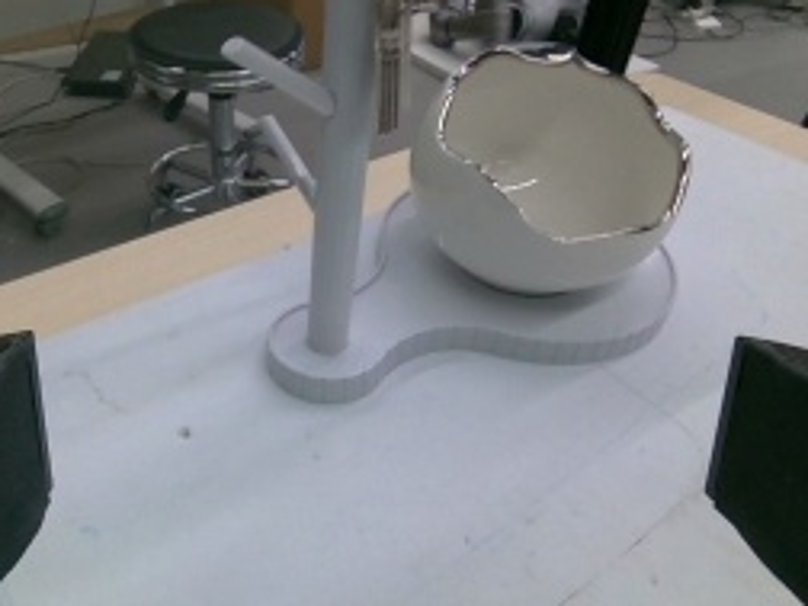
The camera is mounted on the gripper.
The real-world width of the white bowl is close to 0.124 m.
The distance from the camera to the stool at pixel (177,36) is 1.210 m.
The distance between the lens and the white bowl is 0.392 m.
